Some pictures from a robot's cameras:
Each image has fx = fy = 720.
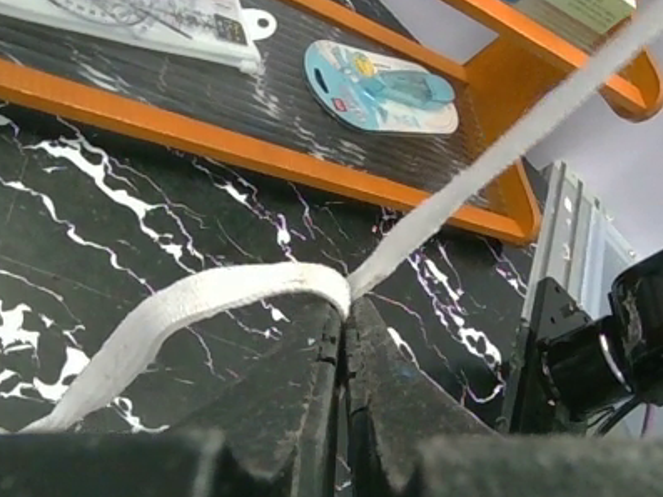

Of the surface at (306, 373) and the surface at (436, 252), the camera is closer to the surface at (306, 373).
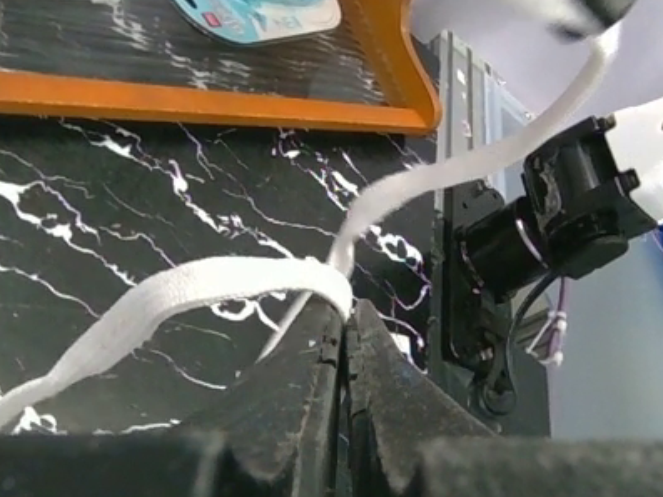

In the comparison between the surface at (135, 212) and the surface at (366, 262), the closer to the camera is the surface at (135, 212).
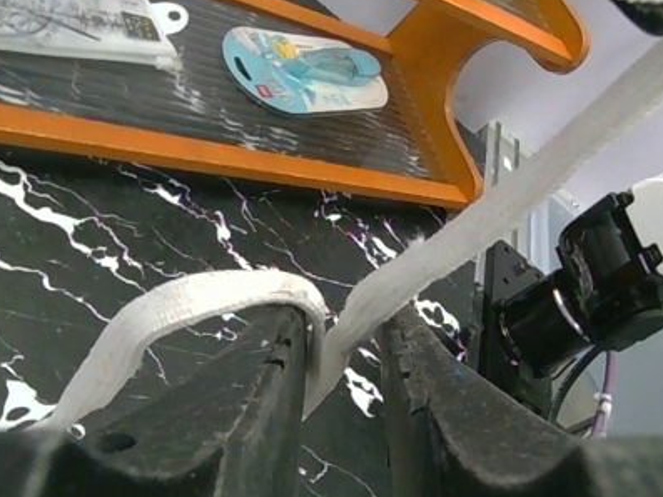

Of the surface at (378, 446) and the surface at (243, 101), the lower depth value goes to the surface at (378, 446).
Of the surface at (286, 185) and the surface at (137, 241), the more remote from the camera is the surface at (286, 185).
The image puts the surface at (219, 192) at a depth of 45.2 cm.
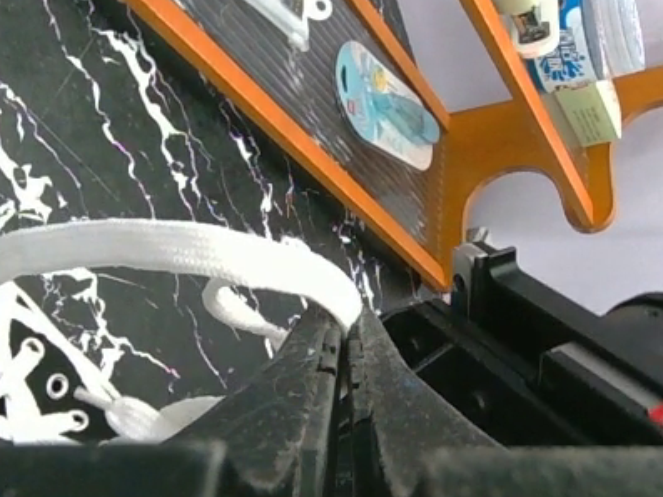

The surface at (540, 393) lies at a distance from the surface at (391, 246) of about 40.6 cm.
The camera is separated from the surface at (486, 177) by 67.0 cm.
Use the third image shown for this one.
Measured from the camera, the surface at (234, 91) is 48.7 cm away.
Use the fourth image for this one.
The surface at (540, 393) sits 17.3 cm from the camera.
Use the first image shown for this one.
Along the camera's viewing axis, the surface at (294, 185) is 47.6 cm out.
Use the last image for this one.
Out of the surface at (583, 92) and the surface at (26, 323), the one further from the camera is the surface at (583, 92).
